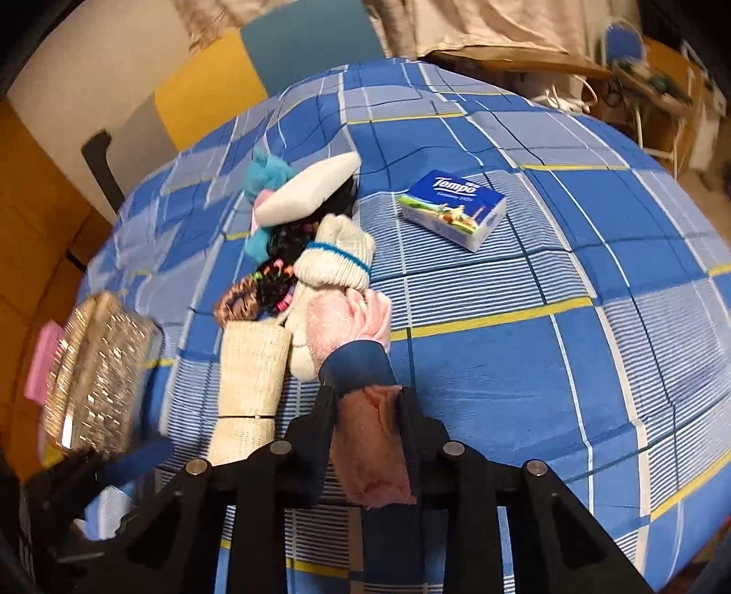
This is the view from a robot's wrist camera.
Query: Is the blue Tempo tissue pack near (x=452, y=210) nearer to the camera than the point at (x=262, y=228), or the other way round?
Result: Looks like the blue Tempo tissue pack near (x=452, y=210).
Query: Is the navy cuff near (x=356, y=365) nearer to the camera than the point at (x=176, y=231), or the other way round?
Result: Looks like the navy cuff near (x=356, y=365).
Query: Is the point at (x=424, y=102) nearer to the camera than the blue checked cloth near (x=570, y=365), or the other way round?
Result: Looks like the blue checked cloth near (x=570, y=365).
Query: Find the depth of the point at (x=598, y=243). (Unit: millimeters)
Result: It's about 162 mm away.
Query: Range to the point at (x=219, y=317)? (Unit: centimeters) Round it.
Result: Estimated at 24 cm.
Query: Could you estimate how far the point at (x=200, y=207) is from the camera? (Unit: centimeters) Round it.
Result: 48 cm from the camera.
